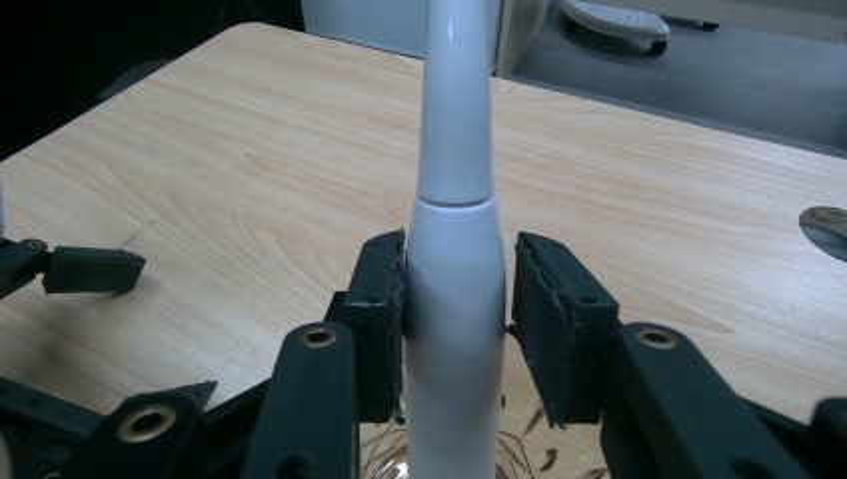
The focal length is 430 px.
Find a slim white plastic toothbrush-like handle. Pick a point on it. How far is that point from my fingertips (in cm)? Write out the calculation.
Where the fingertips would meet: at (456, 272), depth ≈ 11.2 cm
Slim white plastic toothbrush-like handle: at (454, 300), depth ≈ 8.9 cm
Ahead = object depth - fingertip depth = 8.9 - 11.2 = -2.3 cm
Right of the fingertips ≈ -0.2 cm
Down from the fingertips ≈ 0.4 cm
Total distance = √(ahead² + right² + down²) = √((-2.3)² + (-0.2)² + 0.4²) = 2.3 cm
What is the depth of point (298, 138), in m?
0.331
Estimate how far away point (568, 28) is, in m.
1.699
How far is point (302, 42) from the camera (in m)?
0.430
